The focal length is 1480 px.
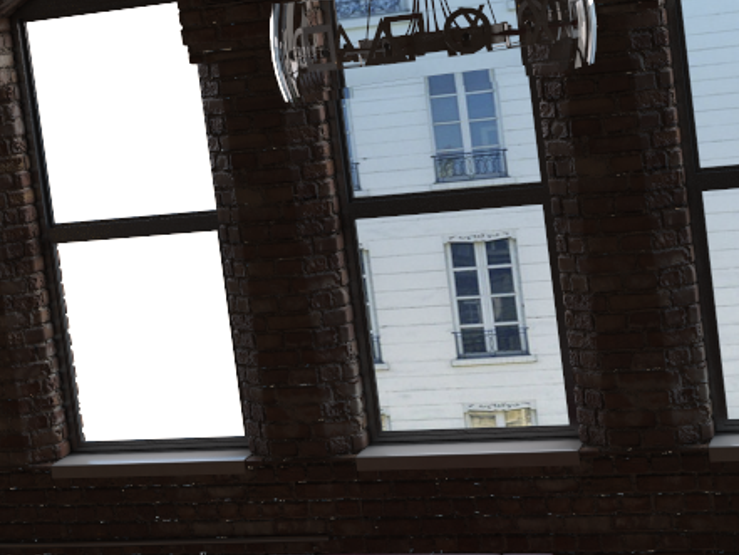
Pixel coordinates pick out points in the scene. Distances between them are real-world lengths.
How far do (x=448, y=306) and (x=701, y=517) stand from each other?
1312mm

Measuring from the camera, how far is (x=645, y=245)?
225 inches

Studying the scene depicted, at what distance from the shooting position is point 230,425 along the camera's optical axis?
6708 millimetres

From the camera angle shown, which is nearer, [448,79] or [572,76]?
[448,79]

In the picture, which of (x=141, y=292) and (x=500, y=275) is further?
(x=141, y=292)

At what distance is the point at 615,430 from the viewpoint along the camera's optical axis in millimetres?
5922

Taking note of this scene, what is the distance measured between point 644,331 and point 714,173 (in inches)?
26.5

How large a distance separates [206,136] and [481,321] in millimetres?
1442

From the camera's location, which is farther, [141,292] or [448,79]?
[141,292]

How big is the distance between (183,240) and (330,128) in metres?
0.88

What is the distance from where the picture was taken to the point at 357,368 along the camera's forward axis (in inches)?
251

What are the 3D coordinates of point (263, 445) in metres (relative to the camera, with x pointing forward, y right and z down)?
(6.49, -0.45, 0.71)

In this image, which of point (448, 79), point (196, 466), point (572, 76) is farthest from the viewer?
point (196, 466)

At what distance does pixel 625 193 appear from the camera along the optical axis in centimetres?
572

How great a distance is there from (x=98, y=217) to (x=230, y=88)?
1.00 metres

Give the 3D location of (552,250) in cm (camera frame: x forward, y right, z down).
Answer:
(603, 74, -11)

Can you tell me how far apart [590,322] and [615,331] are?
10 centimetres

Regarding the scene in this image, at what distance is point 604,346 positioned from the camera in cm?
587

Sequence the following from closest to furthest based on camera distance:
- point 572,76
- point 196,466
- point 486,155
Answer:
1. point 572,76
2. point 486,155
3. point 196,466

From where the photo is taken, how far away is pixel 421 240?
6221mm

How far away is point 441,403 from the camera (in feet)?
20.8

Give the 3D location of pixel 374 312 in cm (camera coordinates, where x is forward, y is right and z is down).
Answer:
(636, 2, 15)

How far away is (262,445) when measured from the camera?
6.50 meters
